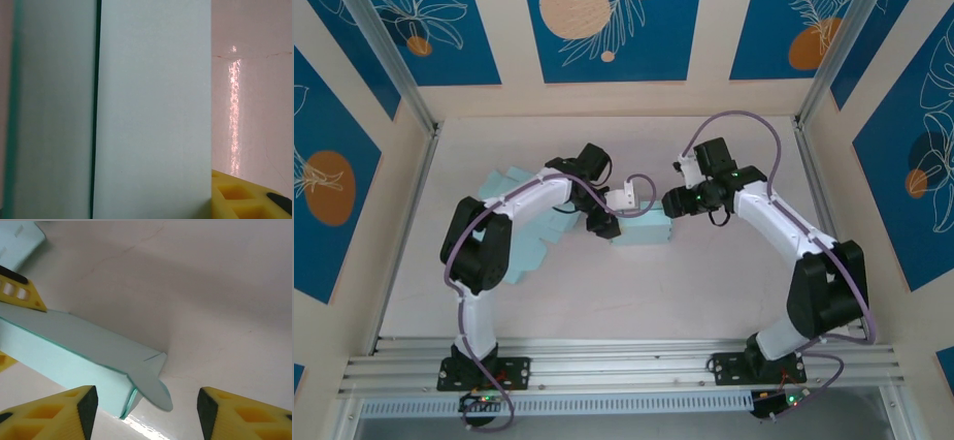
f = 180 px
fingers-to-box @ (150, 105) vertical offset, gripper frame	46 millimeters up
